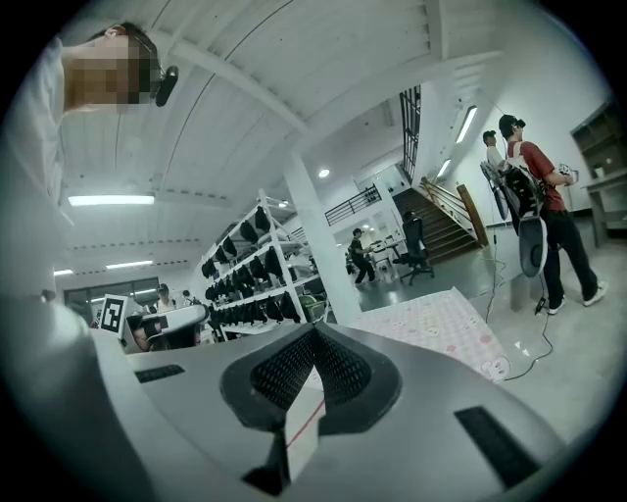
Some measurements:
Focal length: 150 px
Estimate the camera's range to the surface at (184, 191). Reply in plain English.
The distance from the camera to the surface at (184, 191) is 167 cm.

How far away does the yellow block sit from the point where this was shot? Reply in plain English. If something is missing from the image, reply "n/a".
n/a

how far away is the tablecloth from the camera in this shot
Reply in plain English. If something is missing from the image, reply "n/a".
From the viewpoint of this photo, the tablecloth is 51 cm away.

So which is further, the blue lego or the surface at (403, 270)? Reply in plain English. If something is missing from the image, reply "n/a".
n/a

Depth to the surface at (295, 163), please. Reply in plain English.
The camera sees the surface at (295, 163) at a depth of 171 cm.

